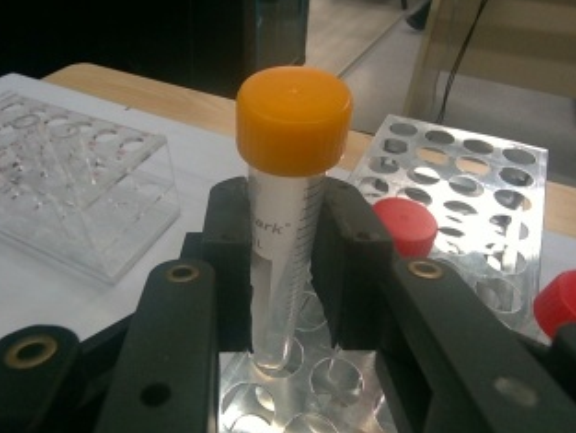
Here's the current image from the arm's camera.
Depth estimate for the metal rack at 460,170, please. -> 24.8 cm.
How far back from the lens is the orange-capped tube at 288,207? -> Looks like 7.6 cm.
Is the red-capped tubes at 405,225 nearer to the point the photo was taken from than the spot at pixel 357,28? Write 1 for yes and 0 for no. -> 1
